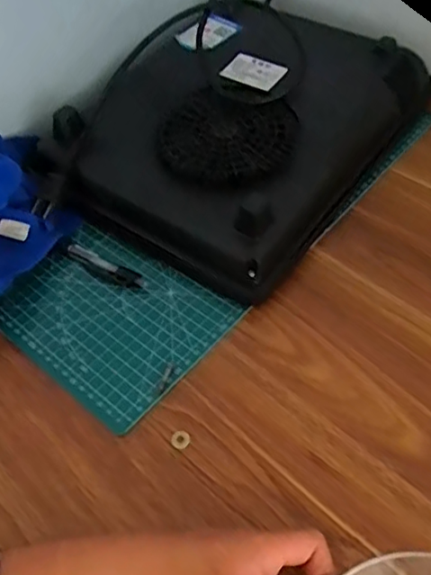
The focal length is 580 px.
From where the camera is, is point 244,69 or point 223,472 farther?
point 244,69

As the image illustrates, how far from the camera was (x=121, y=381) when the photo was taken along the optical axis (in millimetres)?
423

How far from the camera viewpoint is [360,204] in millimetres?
519

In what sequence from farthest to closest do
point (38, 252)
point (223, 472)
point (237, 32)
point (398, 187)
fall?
point (237, 32) > point (398, 187) > point (38, 252) > point (223, 472)

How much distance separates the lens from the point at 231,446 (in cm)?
39.8

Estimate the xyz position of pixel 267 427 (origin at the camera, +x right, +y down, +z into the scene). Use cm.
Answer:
(3.6, 9.6, 40.5)

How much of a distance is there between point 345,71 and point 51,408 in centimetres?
41.0

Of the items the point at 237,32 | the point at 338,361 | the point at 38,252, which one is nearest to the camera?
the point at 338,361

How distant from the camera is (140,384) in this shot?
42.2cm

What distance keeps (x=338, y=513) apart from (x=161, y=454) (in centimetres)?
11.8

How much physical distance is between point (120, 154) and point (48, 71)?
4.08 inches

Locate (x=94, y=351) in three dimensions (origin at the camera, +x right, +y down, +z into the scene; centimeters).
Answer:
(-9.3, 4.9, 44.3)

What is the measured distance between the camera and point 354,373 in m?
0.428

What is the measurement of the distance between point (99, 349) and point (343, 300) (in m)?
0.195

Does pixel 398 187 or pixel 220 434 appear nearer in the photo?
pixel 220 434

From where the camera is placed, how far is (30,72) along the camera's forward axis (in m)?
0.522

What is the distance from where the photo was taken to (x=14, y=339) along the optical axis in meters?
0.458

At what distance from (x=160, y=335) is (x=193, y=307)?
3.5 cm

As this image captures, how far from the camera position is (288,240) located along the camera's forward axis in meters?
0.476

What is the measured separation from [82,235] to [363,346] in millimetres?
252

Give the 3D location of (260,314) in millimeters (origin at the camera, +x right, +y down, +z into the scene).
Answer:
(35, 21, 455)

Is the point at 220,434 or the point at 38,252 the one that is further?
the point at 38,252

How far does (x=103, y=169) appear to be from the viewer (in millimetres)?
536
